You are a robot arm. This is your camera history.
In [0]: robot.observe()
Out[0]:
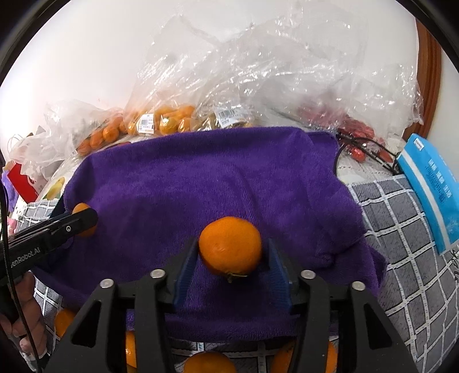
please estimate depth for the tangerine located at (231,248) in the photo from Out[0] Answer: 3.8 in.
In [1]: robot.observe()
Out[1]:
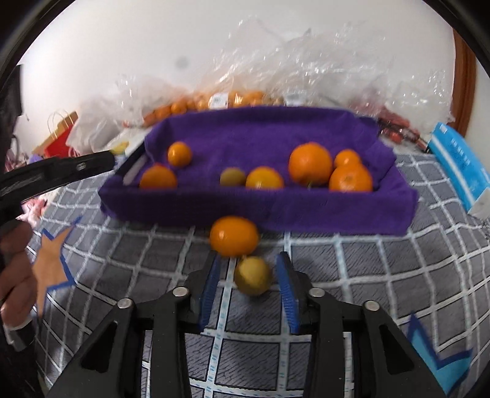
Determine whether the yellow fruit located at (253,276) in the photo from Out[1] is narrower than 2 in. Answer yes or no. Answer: yes
